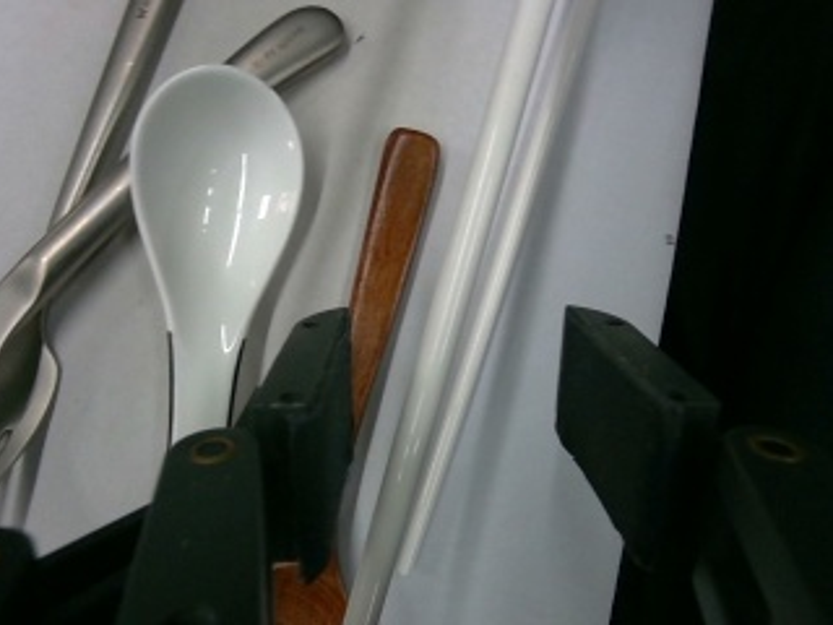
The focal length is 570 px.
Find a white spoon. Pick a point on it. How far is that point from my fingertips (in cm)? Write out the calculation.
Where the fingertips would meet: at (459, 350), depth ≈ 11.4 cm
White spoon: at (217, 157), depth ≈ 14.5 cm
Ahead = object depth − fingertip depth = 14.5 − 11.4 = 3.1 cm
Right of the fingertips ≈ -5.9 cm
Down from the fingertips ≈ -4.8 cm
Straight-line distance = √(ahead² + right² + down²) = √(3.1² + (-5.9)² + (-4.8)²) = 8.2 cm
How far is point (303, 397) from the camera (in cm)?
7.5
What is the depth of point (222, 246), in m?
0.15
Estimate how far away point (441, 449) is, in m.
0.15
